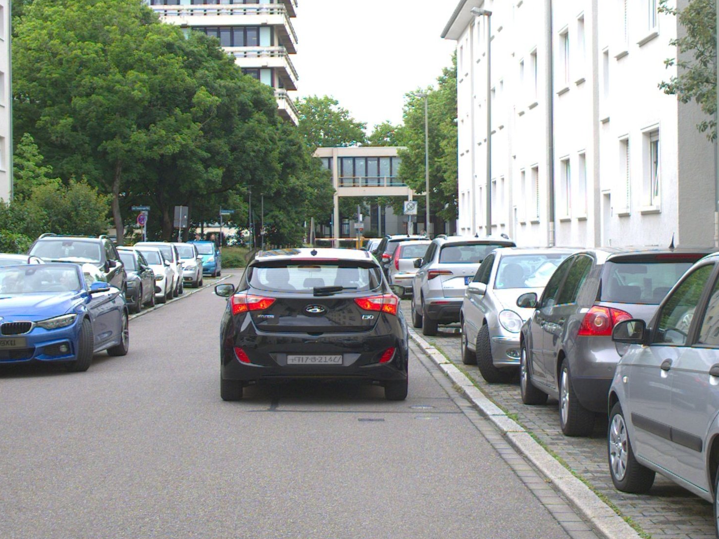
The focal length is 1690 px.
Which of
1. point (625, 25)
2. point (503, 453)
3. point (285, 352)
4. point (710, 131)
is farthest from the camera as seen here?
point (625, 25)

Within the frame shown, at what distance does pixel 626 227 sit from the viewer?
1431 inches

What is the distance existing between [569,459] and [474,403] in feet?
14.3

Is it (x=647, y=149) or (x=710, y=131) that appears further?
(x=647, y=149)

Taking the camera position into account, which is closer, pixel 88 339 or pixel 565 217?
pixel 88 339

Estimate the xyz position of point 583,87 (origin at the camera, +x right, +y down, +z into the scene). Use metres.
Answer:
(5.34, -4.29, 40.10)

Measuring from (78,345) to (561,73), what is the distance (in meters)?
24.9

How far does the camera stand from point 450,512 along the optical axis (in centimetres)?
953

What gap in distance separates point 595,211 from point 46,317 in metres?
21.1

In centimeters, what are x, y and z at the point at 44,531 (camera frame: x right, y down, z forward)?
(-165, 137, 886)

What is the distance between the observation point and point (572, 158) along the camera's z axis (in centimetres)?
4184

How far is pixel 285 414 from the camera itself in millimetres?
14844

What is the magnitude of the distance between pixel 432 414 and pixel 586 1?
25951mm

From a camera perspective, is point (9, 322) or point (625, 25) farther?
point (625, 25)

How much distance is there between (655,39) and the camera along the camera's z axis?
30.8 meters

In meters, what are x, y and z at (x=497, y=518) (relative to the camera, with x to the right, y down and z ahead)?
(0.77, 1.38, 9.41)

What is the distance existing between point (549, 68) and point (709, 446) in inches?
1522

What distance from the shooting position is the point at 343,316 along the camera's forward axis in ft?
49.6

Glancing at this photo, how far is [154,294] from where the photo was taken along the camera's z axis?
38.9 meters

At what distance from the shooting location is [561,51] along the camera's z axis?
42819 mm

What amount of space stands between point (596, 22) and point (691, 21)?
10787 millimetres

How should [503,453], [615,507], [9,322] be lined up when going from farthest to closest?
[9,322], [503,453], [615,507]

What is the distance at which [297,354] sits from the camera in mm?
15011
